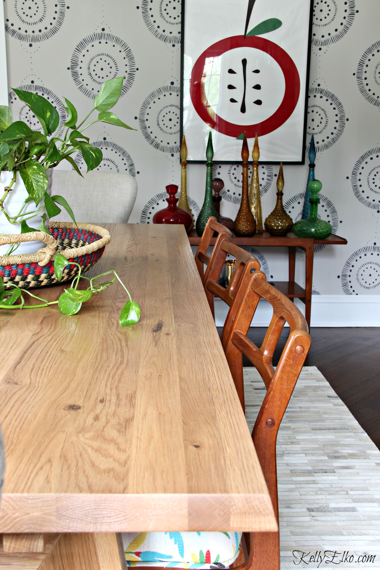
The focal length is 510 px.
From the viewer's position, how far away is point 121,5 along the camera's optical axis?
298 centimetres

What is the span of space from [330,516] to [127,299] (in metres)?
0.96

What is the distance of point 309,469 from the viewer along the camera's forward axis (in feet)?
5.72

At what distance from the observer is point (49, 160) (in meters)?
1.00

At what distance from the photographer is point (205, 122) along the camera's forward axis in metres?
3.12

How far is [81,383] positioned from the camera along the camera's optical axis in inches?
26.7

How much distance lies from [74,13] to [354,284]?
7.94 ft

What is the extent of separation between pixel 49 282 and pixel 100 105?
393mm

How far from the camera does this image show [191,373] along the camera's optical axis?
0.71 meters

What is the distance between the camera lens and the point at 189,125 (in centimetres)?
312

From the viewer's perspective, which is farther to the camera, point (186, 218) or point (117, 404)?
point (186, 218)

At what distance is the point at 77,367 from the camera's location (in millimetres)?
727

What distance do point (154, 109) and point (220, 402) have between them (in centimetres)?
278

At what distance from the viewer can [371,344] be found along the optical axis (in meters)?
3.09

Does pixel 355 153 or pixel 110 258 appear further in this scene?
pixel 355 153

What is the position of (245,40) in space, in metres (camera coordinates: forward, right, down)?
(3.04, 0.33, -1.46)

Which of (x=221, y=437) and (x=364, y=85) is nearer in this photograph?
(x=221, y=437)

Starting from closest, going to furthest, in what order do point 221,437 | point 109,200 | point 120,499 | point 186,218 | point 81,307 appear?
point 120,499 < point 221,437 < point 81,307 < point 109,200 < point 186,218

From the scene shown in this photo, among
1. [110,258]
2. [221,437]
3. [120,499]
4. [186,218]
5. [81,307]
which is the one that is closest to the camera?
[120,499]

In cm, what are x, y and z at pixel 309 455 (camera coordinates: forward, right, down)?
(183, 43, 61)

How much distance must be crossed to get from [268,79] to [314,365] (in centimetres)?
174

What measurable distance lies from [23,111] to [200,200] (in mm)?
1219

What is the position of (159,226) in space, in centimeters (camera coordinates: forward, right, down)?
(212, -13, -25)
